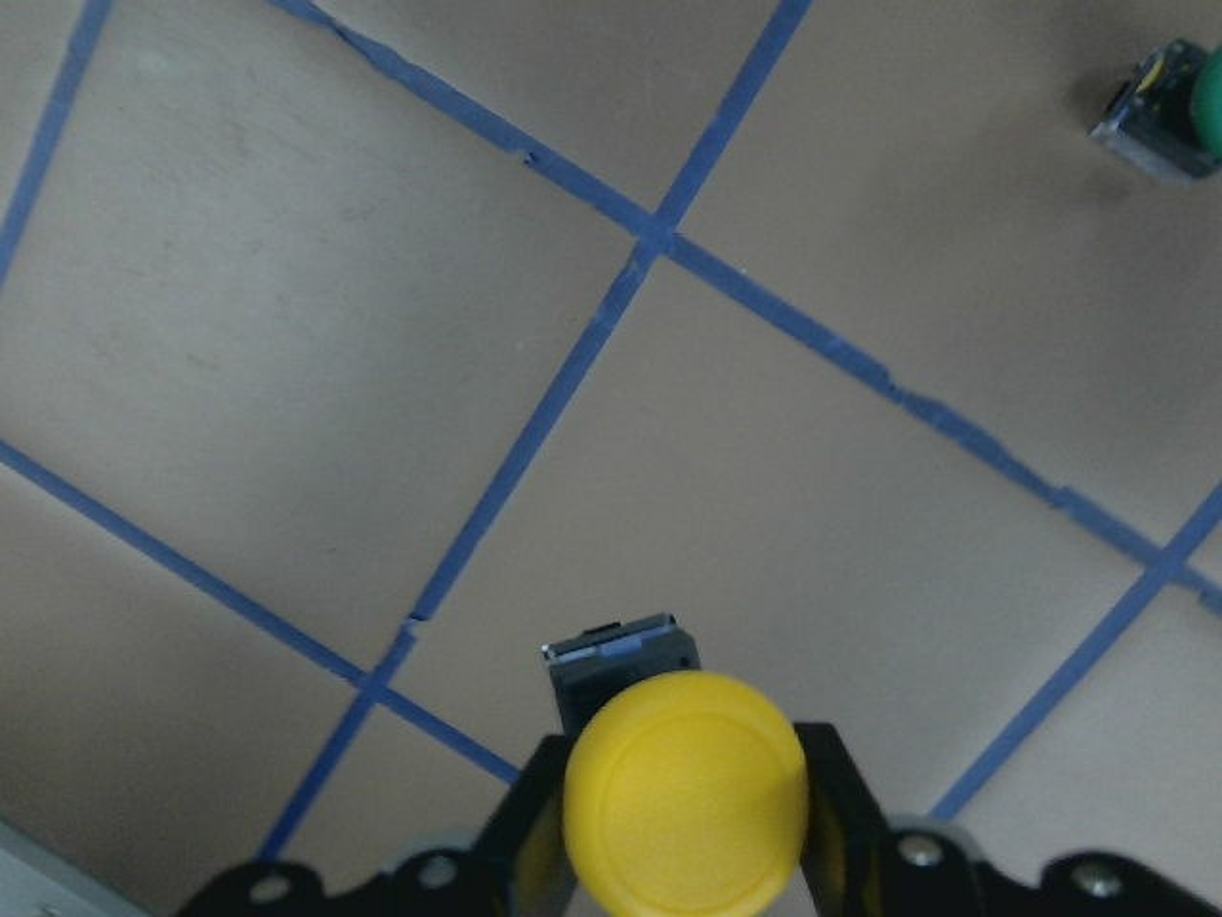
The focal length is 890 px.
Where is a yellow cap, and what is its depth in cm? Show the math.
Pixel: (684, 782)
Endpoints: (566, 793), (806, 793)
Span in the image = 806 − 566 = 240 px
Actual span ≈ 3.8 cm
Depth = focal length × actual span ÷ span in the image = 890 × 3.8 ÷ 240 = 14.1 cm
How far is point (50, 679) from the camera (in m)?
0.437
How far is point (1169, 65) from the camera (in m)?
0.273
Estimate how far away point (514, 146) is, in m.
0.344
